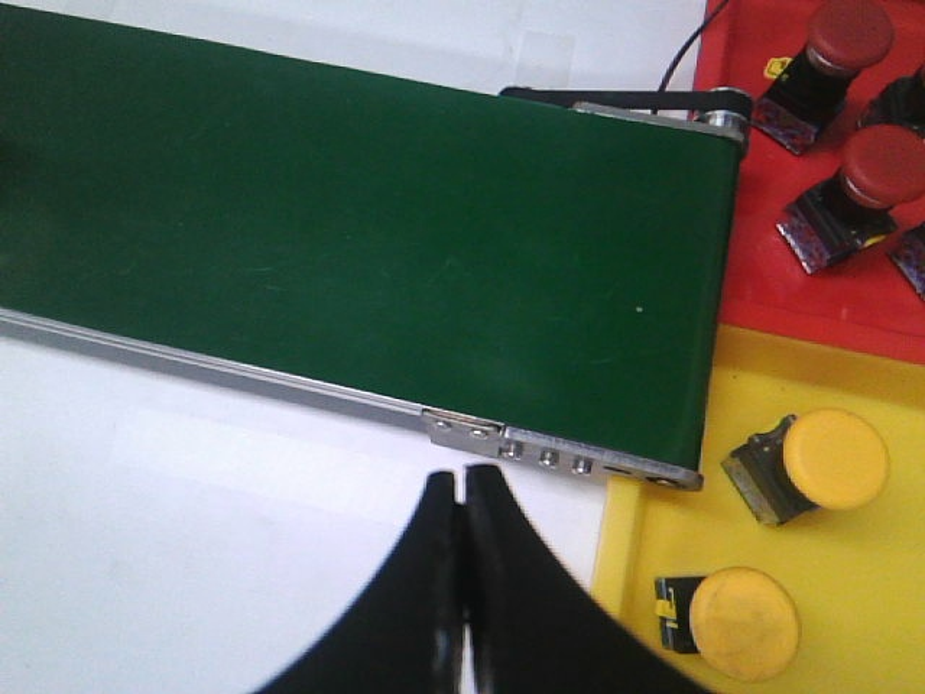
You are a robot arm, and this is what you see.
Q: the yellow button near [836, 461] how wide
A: Just about 3.7 cm.
